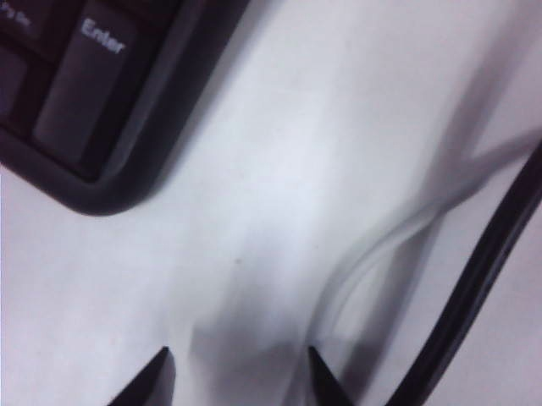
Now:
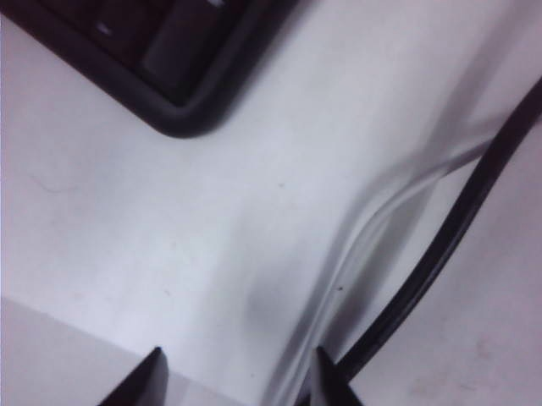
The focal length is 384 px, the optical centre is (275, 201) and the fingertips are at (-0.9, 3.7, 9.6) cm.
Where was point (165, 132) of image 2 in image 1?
[82, 211]
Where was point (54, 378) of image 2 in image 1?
out of view
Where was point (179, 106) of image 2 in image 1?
[91, 181]
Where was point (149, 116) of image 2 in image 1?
[61, 194]
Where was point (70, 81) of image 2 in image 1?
out of view
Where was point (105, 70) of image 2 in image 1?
out of view
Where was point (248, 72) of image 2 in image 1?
[177, 129]
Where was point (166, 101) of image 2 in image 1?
[73, 175]
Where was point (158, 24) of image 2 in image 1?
[48, 82]
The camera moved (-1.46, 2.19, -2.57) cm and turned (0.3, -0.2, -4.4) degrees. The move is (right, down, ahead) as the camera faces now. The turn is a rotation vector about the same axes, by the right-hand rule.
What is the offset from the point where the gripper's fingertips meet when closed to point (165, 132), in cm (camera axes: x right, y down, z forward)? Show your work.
In image 1: (82, 211)
Lens distortion: small
With the camera's turn undone = (82, 211) rotated by (-0.3, 0.2, 4.4) degrees = (83, 198)
Parallax in x = 83 - 165 = -82 px
Pixels from centre = 83 - 275 = -192 px
Depth = (focal length * move right - pixels from centre * move ahead) / parallax = (384 * (-1.46) - (-192) * (-2.57)) / (-82) = (-560.64 - 493.44) / (-82) = -1054.08 / (-82) = 12.9 cm
Right of the camera = (x - centre x) * depth / focal length = (165 - 275) * 12.9 / 384 = -3.7 cm
Down from the camera = (y - centre y) * depth / focal length = (132 - 201) * 12.9 / 384 = -2.3 cm
From the fingertips = (right, down, depth) - fingertips = (-3.7, -2.3, 12.9) - (-0.9, 3.7, 9.6) = (-2.8, -6.0, 3.3) cm
Between the fingers? no
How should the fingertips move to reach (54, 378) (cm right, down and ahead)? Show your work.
In image 1: out of view, so can't triangulate
Estimated depth ~ 14.9 cm
Right of the camera = (x - centre x) * depth / focal length = (54 - 275) * 14.9 / 384 = -8.6 cm
Down from the camera = (y - centre y) * depth / focal length = (378 - 201) * 14.9 / 384 = 6.9 cm
From the fingertips = (right, down, depth) - fingertips = (-8.6, 6.9, 14.9) - (-0.9, 3.7, 9.6) = (-7.7, 3.2, 5.3) cm
Between the fingers? no
